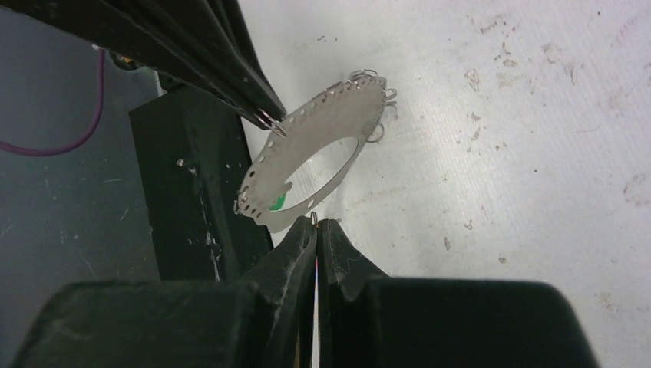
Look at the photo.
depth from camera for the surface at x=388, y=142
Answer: 310 mm
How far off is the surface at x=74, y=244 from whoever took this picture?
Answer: 400 mm
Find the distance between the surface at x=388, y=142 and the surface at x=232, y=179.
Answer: 164 mm
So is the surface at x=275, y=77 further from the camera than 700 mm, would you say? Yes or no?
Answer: No
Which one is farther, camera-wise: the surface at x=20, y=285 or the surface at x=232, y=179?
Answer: The surface at x=20, y=285
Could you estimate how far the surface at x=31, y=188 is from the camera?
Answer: 432 mm
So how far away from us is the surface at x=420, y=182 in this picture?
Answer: 299 mm
